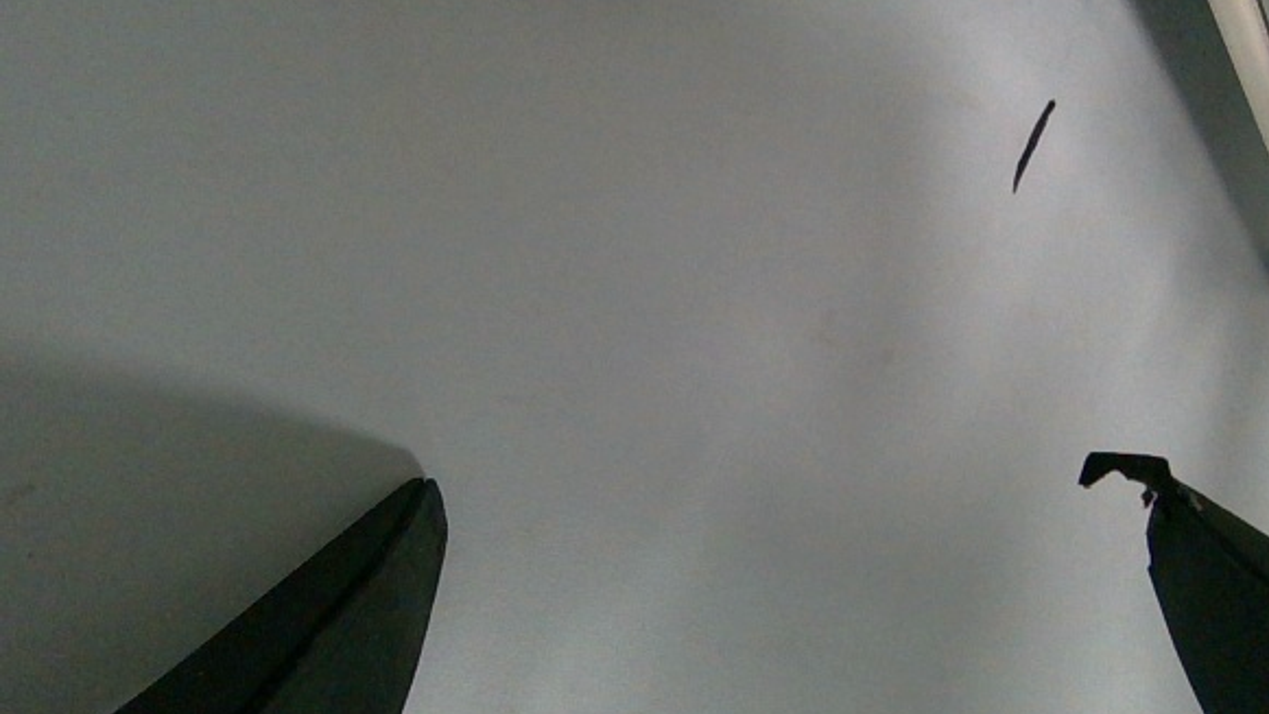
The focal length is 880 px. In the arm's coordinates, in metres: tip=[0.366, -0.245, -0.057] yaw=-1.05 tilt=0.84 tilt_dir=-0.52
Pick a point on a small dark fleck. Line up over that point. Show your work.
Small dark fleck: at (1032, 145)
Spot straight below the gripper: (625, 435)
Gap right in the picture ≈ 0.102 m
Gap up in the picture ≈ 0.044 m
Picture right, in the arm's axes = (cos(yaw), sin(yaw)) = (cos(-1.05), sin(-1.05)) = (0.498, -0.867)
Picture up, in the arm's axes = (-sin(yaw), cos(yaw)) = (0.867, 0.498)
Move = gap right * picture right + gap up * picture up = 0.102 * (0.498, -0.867) + 0.044 * (0.867, 0.498) = (0.089, -0.067) m
New position = tip + move = (0.366, -0.245) + (0.089, -0.067) = (0.455, -0.312) m
Length of the move = sqrt(0.089^2 + (-0.067)^2) = 0.111 m
Lined up to begin with (within 0.02 m)? 0.111 >= 0.02, so no
